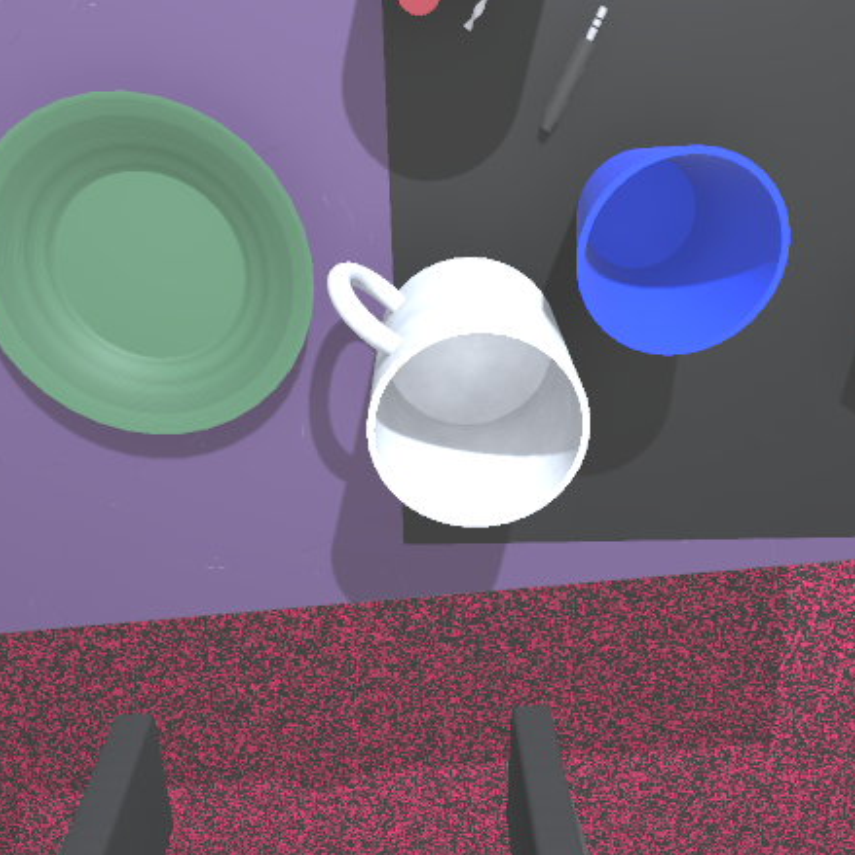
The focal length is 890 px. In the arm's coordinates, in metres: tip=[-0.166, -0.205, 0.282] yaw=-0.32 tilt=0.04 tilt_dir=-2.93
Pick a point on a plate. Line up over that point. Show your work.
Plate: at (139, 261)
Going straight down, the gripper lands at: (396, 256)
Offset right in the image ~ -0.124 m
Offset up in the image ~ 0.000 m
Image right, in the arm's axes = (cos(yaw), sin(yaw)) = (cos(-0.32), sin(-0.32)) = (0.949, -0.315)
Image up, in the arm's axes = (-sin(yaw), cos(yaw)) = (0.315, 0.949)
Move = offset right * image right + offset up * image up = -0.124 * (0.949, -0.315) + 0.000 * (0.315, 0.949) = (-0.118, 0.039) m
New position = tip + move = (-0.166, -0.205) + (-0.118, 0.039) = (-0.284, -0.166) m
Length of the move = sqrt((-0.118)**2 + 0.039**2) = 0.124 m
Lined up to begin with (within 0.02 m)? 0.124 >= 0.02, so no
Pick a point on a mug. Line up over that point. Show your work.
Mug: at (468, 392)
Going straight down, the gripper lands at: (396, 256)
Offset right in the image ~ 0.036 m
Offset up in the image ~ -0.070 m
Image right, in the arm's axes = (cos(yaw), sin(yaw)) = (cos(-0.32), sin(-0.32)) = (0.949, -0.315)
Image up, in the arm's axes = (-sin(yaw), cos(yaw)) = (0.315, 0.949)
Move = offset right * image right + offset up * image up = 0.036 * (0.949, -0.315) + (-0.070) * (0.315, 0.949) = (0.012, -0.078) m
New position = tip + move = (-0.166, -0.205) + (0.012, -0.078) = (-0.154, -0.283) m
Length of the move = sqrt(0.012**2 + (-0.078)**2) = 0.079 m
Lined up to begin with (within 0.02 m)? 0.079 >= 0.02, so no
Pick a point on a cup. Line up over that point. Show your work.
Cup: at (678, 246)
Going straight down, the gripper lands at: (396, 256)
Offset right in the image ~ 0.135 m
Offset up in the image ~ 0.005 m
Image right, in the arm's axes = (cos(yaw), sin(yaw)) = (cos(-0.32), sin(-0.32)) = (0.949, -0.315)
Image up, in the arm's axes = (-sin(yaw), cos(yaw)) = (0.315, 0.949)
Move = offset right * image right + offset up * image up = 0.135 * (0.949, -0.315) + 0.005 * (0.315, 0.949) = (0.130, -0.038) m
New position = tip + move = (-0.166, -0.205) + (0.130, -0.038) = (-0.036, -0.243) m
Length of the move = sqrt(0.130**2 + (-0.038)**2) = 0.135 m
Lined up to begin with (within 0.02 m)? 0.135 >= 0.02, so no
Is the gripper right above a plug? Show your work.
Plug: at (571, 73)
Going straight down, the gripper lands at: (396, 256)
Offset right in the image ~ 0.079 m
Offset up in the image ~ 0.081 m
Image right, in the arm's axes = (cos(yaw), sin(yaw)) = (cos(-0.32), sin(-0.32)) = (0.949, -0.315)
Image up, in the arm's axes = (-sin(yaw), cos(yaw)) = (0.315, 0.949)
Move = offset right * image right + offset up * image up = 0.079 * (0.949, -0.315) + 0.081 * (0.315, 0.949) = (0.100, 0.052) m
New position = tip + move = (-0.166, -0.205) + (0.100, 0.052) = (-0.066, -0.153) m
Length of the move = sqrt(0.100**2 + 0.052**2) = 0.113 m
Lined up (within 0.02 m)? 0.113 >= 0.02, so no
